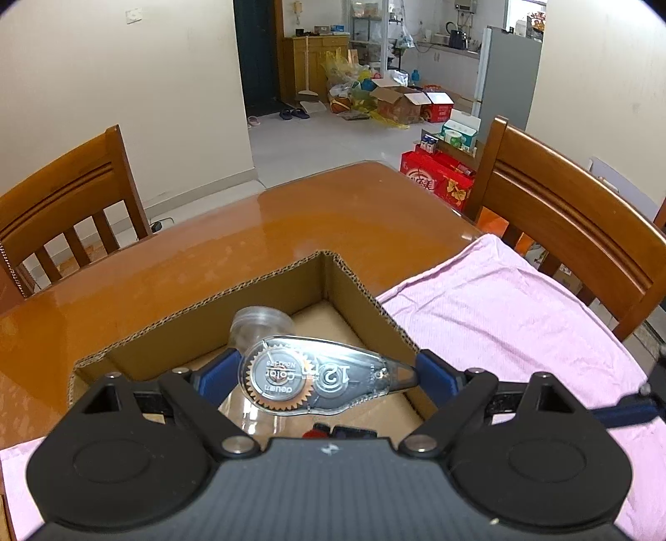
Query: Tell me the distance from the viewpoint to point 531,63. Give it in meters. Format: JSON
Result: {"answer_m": 1.12}
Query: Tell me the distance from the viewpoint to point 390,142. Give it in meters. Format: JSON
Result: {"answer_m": 2.39}
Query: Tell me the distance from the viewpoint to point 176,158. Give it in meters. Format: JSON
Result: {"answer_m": 1.60}
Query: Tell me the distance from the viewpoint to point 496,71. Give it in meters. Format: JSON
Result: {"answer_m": 1.38}
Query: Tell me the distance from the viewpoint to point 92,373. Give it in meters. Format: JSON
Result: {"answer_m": 0.19}
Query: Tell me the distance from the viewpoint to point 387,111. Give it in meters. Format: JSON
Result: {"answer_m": 2.70}
